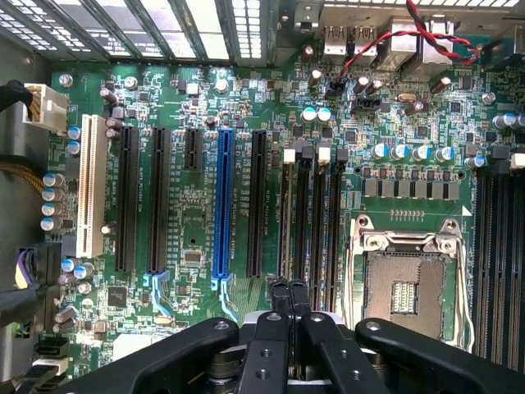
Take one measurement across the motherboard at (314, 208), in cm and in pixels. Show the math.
Real span ~ 26.9 cm
Edge pixels: (43, 221), (475, 201)
Span in the image = sqrt((475 - 43)**2 + (221 - 201)**2) = 432 px
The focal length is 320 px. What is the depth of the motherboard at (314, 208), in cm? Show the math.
Depth = focal length * real span / span in the image = 320 * 26.9 / 432 = 19.9 cm
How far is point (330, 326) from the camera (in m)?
0.108
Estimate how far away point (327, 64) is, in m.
0.202
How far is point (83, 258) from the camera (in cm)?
20.3
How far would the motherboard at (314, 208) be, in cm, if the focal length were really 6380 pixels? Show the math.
Depth = focal length * real span / span in the image = 6380 * 26.9 / 432 = 397.3 cm
